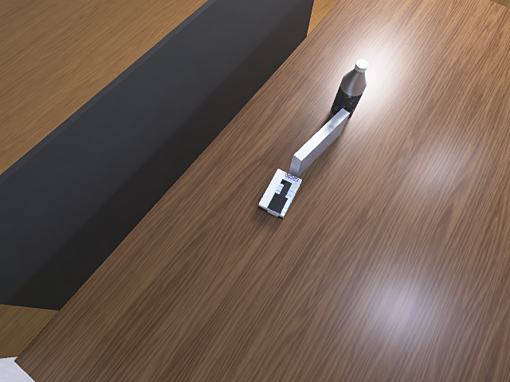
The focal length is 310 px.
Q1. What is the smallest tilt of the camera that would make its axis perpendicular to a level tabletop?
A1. Around 24°

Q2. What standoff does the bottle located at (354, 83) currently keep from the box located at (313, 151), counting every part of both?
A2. Around 3.3 centimeters

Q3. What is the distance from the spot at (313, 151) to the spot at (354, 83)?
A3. Around 20.4 centimeters

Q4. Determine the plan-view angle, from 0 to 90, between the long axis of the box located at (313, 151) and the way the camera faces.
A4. Around 40°

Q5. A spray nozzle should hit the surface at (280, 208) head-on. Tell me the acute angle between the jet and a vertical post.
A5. Around 1°

